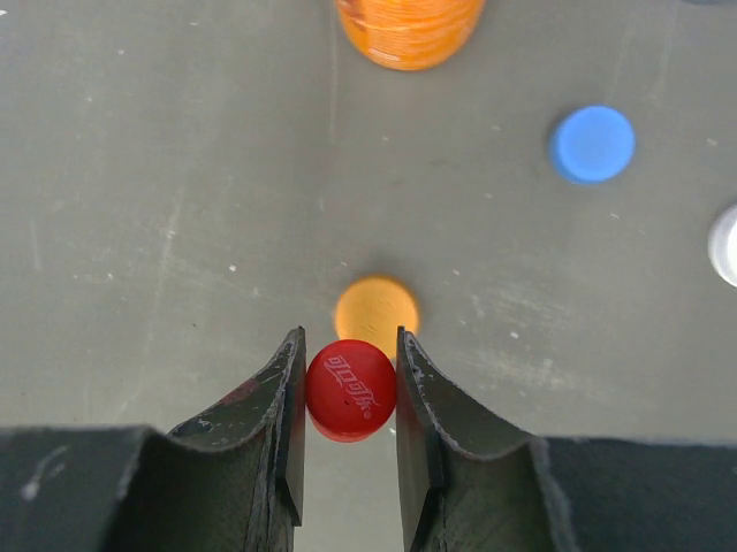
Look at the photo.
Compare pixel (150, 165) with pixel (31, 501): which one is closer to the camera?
Pretty sure it's pixel (31, 501).

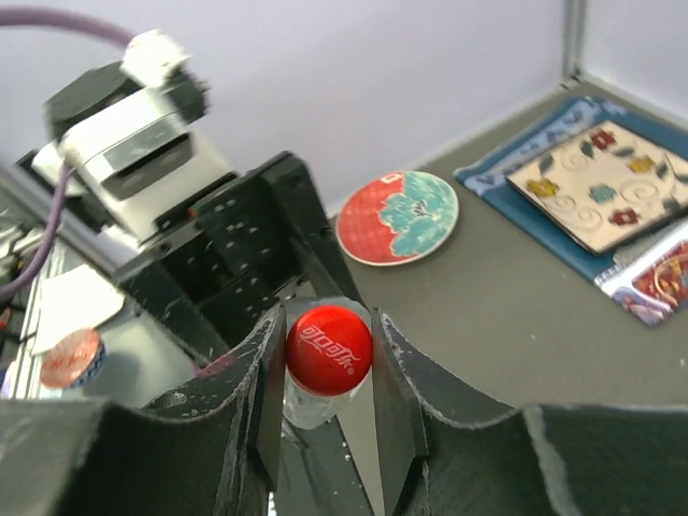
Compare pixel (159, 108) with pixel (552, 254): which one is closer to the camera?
Pretty sure it's pixel (159, 108).

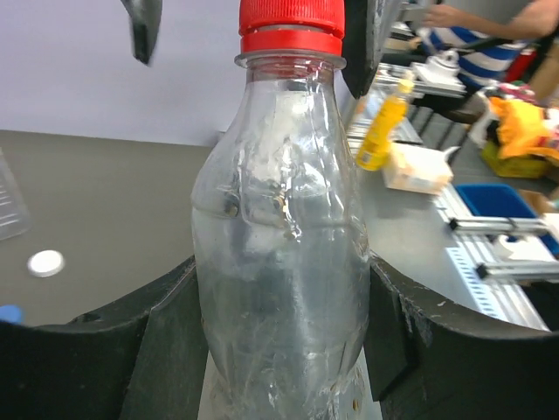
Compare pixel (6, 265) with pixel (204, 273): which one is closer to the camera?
Pretty sure it's pixel (204, 273).

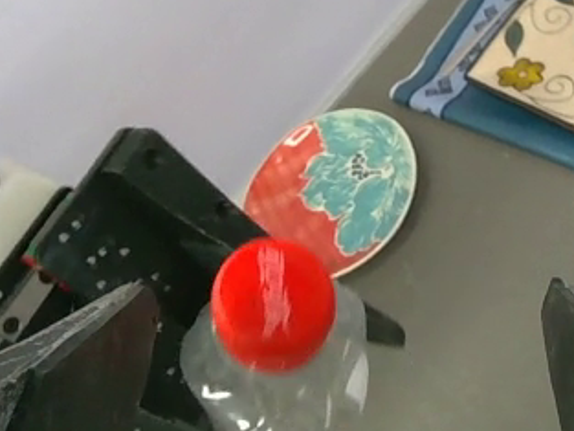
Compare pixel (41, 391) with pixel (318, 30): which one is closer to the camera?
Pretty sure it's pixel (41, 391).

